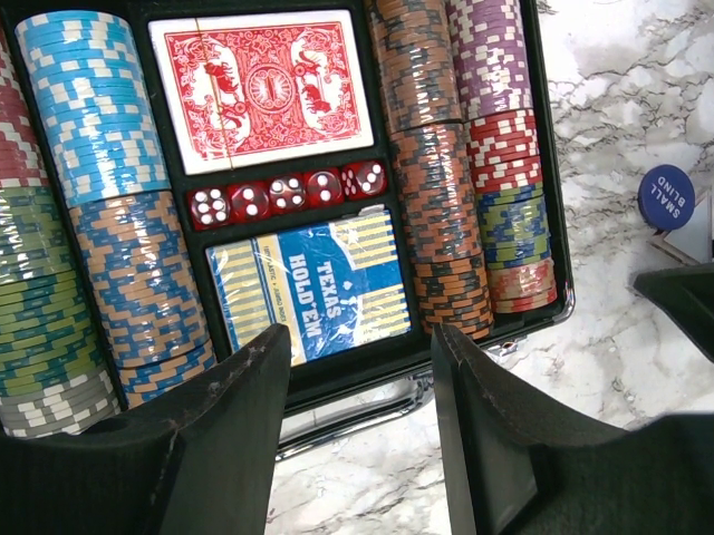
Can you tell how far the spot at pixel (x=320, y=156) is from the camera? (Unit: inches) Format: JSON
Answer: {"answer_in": 9.4}
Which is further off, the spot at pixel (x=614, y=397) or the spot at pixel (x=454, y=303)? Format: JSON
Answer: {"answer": "spot at pixel (x=614, y=397)"}
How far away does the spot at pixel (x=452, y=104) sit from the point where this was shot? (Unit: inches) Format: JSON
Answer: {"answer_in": 9.1}
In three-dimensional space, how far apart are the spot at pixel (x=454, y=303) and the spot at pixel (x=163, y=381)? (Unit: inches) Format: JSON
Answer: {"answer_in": 5.4}
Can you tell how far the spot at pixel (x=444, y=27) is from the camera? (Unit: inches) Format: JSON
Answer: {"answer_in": 9.0}
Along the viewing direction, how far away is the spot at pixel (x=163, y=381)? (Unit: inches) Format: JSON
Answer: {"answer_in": 7.9}
